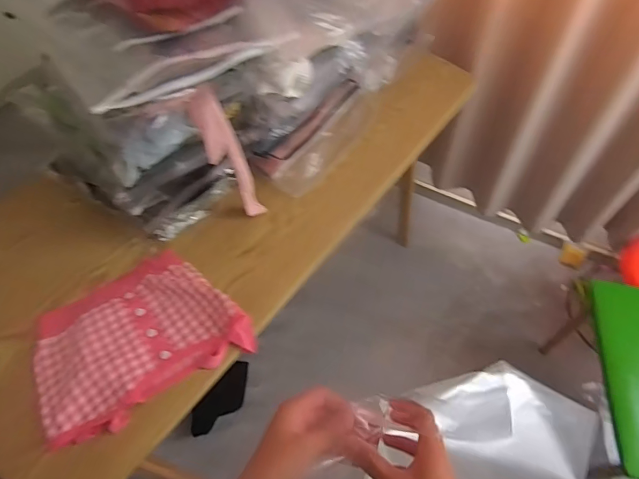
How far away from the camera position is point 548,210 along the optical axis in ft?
4.466

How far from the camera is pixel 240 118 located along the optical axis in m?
0.728

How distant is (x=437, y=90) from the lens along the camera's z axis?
951mm

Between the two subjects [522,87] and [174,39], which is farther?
[522,87]

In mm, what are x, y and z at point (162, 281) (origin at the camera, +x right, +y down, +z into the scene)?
(-269, 69, 723)

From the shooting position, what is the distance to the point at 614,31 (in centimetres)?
84.6

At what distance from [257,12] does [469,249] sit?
1378mm

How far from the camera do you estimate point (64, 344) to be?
692 millimetres

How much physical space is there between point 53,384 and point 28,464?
10.3 cm

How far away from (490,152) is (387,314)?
2.358 feet

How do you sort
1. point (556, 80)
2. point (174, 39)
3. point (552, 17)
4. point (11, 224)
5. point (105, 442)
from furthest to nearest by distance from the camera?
point (556, 80) > point (552, 17) > point (11, 224) > point (105, 442) > point (174, 39)

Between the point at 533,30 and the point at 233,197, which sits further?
the point at 533,30

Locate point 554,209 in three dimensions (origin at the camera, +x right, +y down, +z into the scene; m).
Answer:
(0.721, -0.098, 1.347)

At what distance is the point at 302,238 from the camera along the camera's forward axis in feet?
2.599

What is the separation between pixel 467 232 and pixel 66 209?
1420 mm

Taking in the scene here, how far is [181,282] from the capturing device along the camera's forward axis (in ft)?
2.380

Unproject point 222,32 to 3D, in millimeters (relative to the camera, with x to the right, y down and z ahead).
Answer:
(-139, -297, 583)

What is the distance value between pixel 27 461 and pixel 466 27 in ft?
3.918

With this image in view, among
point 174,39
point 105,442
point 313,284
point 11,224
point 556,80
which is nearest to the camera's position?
point 174,39

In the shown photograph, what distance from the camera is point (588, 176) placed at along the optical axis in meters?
1.191

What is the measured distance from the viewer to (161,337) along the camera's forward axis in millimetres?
693

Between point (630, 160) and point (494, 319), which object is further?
point (494, 319)

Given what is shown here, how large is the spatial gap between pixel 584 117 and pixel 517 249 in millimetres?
727
